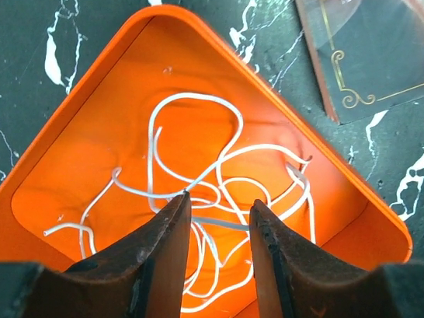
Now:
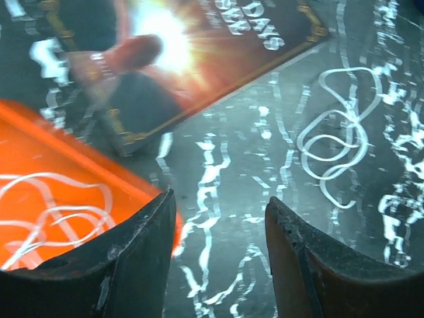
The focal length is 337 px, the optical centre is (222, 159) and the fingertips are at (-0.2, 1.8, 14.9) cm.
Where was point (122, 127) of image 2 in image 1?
[343, 80]
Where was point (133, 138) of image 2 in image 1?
[355, 99]
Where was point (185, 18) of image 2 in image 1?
out of view
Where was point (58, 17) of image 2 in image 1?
out of view
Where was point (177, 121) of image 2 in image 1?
out of view
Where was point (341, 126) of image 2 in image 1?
out of view
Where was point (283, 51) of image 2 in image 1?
out of view
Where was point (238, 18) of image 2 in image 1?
out of view
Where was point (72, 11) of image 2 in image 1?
out of view
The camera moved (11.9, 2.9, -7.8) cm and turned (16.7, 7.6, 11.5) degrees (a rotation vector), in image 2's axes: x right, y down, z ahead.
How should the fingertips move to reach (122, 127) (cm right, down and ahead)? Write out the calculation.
Same point in image 1: (343, 80)
Lens distortion: small
Without the rotation = (343, 80) rotated by (-16.7, -7.6, -11.5) degrees = (284, 164)
Parallax in x = 284 − 122 = 162 px
Pixels from centre = 284 − 222 = 62 px
Depth = (focal length × move right − pixels from centre × move ahead) / parallax = (337 × 11.9 − 62 × (-7.8)) / 162 = (4010.3 − (-483.6)) / 162 = 4493.9 / 162 = 27.7 cm
Right of the camera = (x − centre x) × depth / focal length = (122 − 222) × 27.7 / 337 = -8.2 cm
Down from the camera = (y − centre y) × depth / focal length = (127 − 159) × 27.7 / 337 = -2.6 cm
Offset = (right, down, depth) − fingertips = (-8.2, -2.6, 27.7) − (-0.2, 1.8, 14.9) = (-8.0, -4.4, 12.8) cm
Between the fingers? no
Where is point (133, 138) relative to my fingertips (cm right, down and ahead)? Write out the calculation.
Same point in image 1: (355, 99)
Lens distortion: small
Without the rotation = (355, 99) rotated by (-16.7, -7.6, -11.5) degrees = (300, 178)
Parallax in x = 300 − 133 = 167 px
Pixels from centre = 300 − 222 = 78 px
Depth = (focal length × move right − pixels from centre × move ahead) / parallax = (337 × 11.9 − 78 × (-7.8)) / 167 = (4010.3 − (-608.4)) / 167 = 4618.7 / 167 = 27.7 cm
Right of the camera = (x − centre x) × depth / focal length = (133 − 222) × 27.7 / 337 = -7.3 cm
Down from the camera = (y − centre y) × depth / focal length = (138 − 159) × 27.7 / 337 = -1.7 cm
Offset = (right, down, depth) − fingertips = (-7.3, -1.7, 27.7) − (-0.2, 1.8, 14.9) = (-7.1, -3.5, 12.8) cm
Between the fingers? no
